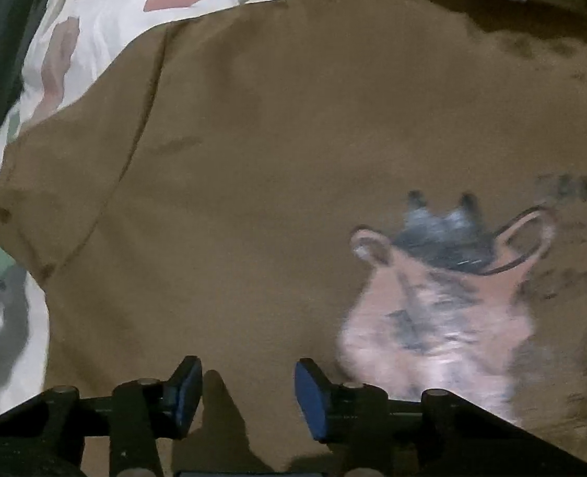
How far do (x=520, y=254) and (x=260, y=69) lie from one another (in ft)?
0.63

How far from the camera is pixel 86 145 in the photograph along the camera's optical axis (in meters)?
0.26

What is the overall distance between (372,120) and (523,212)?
0.300 feet

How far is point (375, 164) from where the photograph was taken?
0.625 feet

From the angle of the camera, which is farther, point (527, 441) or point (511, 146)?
point (511, 146)

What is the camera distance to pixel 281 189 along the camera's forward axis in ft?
0.65

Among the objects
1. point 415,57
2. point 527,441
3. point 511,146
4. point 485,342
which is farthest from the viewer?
point 415,57

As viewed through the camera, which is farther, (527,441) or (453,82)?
(453,82)

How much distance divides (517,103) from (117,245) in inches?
9.40

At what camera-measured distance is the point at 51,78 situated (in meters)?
0.35

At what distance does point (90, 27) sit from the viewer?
1.026 feet

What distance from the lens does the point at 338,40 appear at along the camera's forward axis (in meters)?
0.24

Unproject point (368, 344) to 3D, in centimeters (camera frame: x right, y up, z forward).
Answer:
(3.1, -4.2, 15.2)

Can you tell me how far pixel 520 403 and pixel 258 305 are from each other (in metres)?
0.12

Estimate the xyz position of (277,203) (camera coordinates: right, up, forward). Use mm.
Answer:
(-8, 18, 196)

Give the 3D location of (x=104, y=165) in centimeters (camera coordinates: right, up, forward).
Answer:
(-12.7, 5.2, 24.3)

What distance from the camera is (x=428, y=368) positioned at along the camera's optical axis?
141mm

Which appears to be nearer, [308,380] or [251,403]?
[308,380]

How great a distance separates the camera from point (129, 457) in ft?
0.18

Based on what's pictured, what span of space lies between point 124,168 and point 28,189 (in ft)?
0.34

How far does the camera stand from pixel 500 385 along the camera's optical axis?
0.423 ft

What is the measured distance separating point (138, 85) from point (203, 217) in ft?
0.43

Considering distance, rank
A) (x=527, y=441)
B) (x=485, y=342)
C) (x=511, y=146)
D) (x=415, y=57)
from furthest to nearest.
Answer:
(x=415, y=57) > (x=511, y=146) > (x=485, y=342) > (x=527, y=441)
